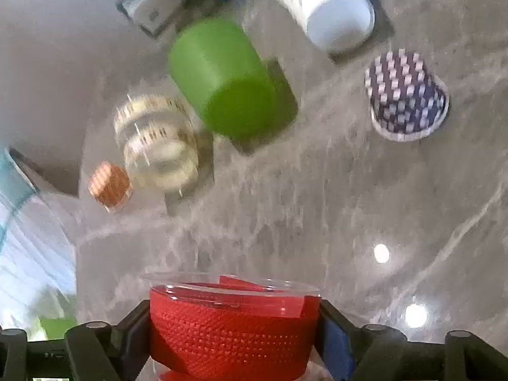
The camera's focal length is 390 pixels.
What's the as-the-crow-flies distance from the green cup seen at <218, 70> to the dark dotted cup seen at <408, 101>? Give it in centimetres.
about 12.8 cm
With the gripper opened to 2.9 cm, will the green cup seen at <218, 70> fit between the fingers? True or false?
false
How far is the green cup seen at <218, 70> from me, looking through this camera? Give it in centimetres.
about 24.6 cm
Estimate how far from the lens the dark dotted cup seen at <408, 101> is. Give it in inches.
about 6.9 in
